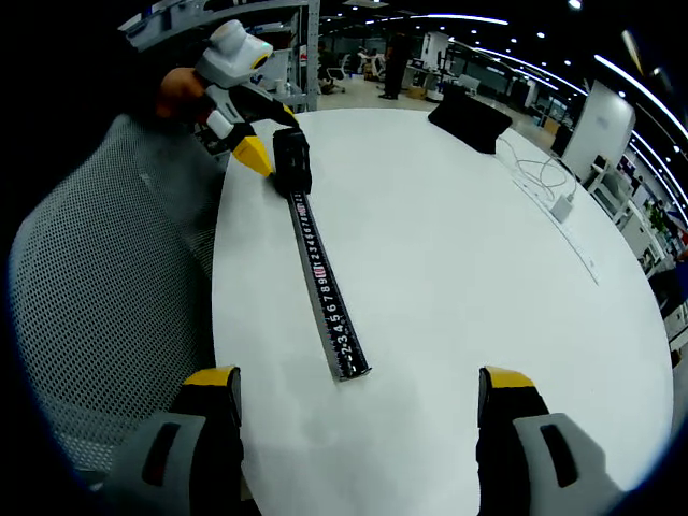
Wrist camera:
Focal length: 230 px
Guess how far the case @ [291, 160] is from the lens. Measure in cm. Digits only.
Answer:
26
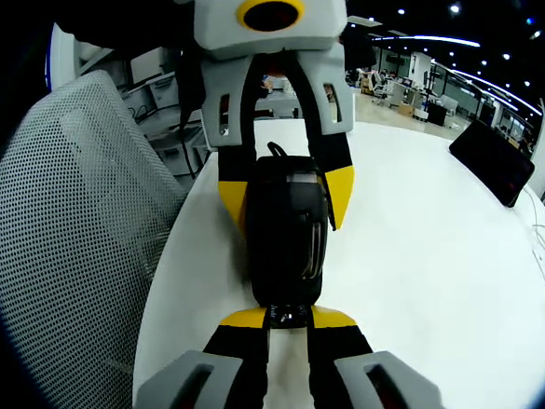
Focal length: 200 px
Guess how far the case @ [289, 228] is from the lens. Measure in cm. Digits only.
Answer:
10
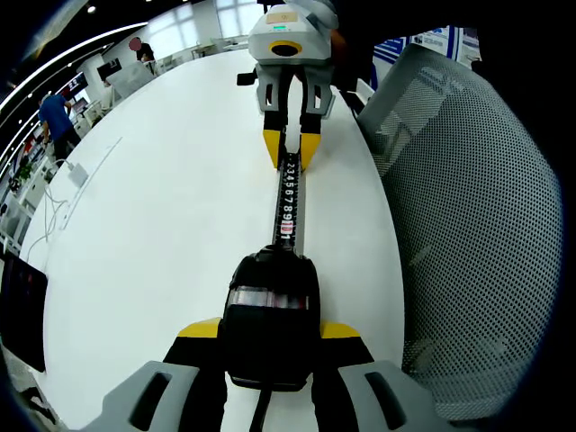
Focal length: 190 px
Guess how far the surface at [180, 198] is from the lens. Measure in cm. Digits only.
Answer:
22
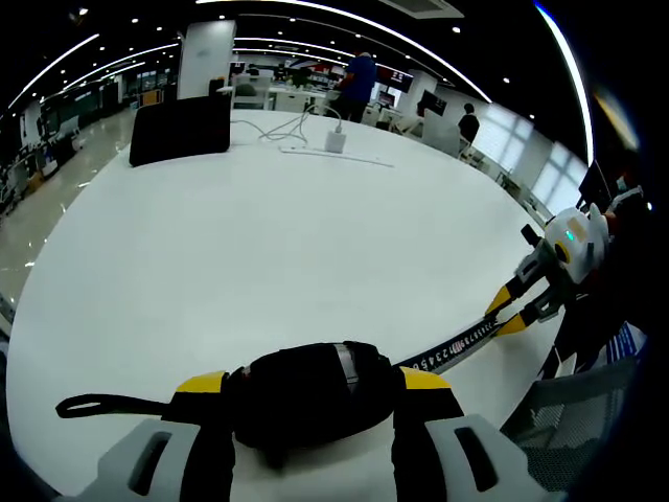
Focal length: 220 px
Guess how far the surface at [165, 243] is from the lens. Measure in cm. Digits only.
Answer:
21
